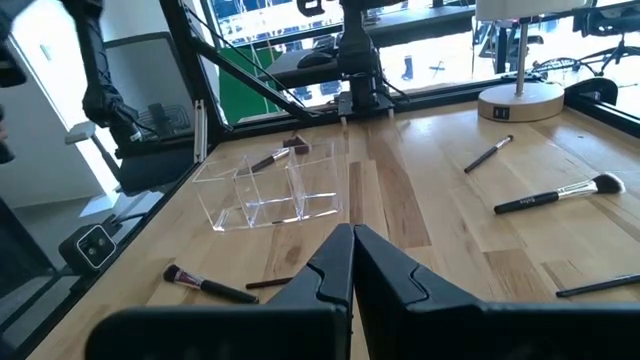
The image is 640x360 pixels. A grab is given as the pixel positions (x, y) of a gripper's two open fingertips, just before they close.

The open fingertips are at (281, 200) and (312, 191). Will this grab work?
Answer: Yes

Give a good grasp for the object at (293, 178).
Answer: [[285, 197], [307, 192]]

